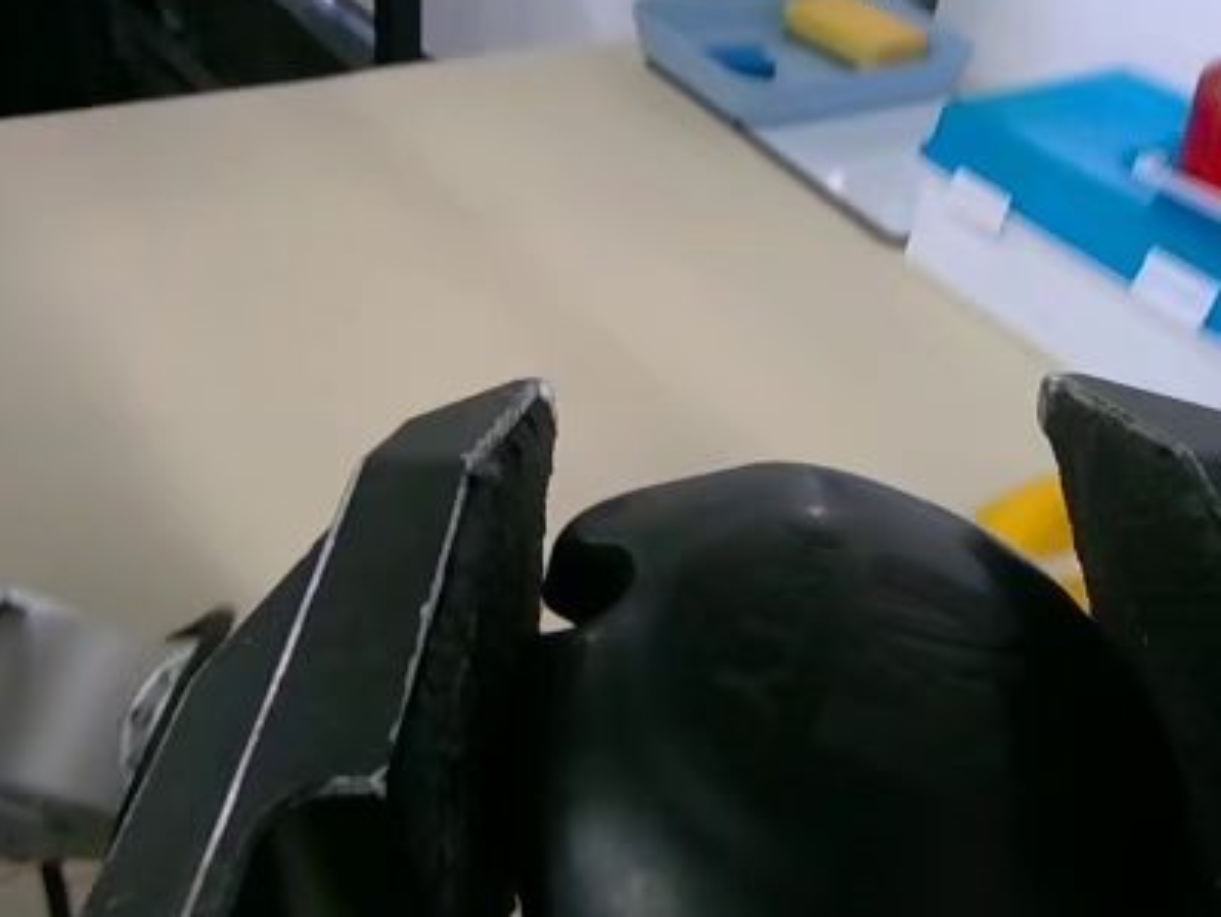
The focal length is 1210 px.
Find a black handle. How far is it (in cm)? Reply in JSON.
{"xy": [817, 829], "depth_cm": 6.4}
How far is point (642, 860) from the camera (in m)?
0.065
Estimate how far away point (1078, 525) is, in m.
0.092
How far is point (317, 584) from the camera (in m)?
0.067
